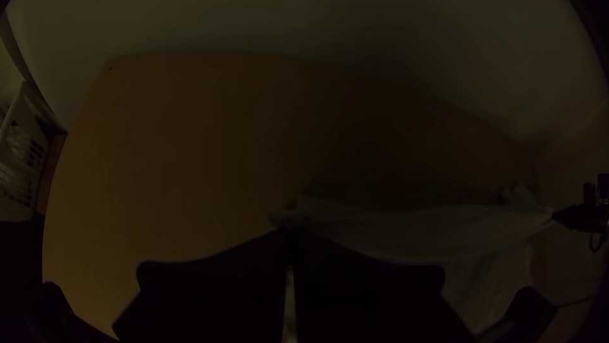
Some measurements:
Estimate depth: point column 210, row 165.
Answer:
Depth: 20.5 cm.
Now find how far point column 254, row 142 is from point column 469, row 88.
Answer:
I get 45.3 cm.
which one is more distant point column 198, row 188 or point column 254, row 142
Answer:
Point column 254, row 142 lies farther out.
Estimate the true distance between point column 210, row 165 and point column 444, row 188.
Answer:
Looks like 30.4 cm.
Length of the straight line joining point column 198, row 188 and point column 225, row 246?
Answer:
approx 6.2 cm
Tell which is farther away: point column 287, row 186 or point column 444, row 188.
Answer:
I think point column 444, row 188.
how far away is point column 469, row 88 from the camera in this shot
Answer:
Approximately 35.1 cm.
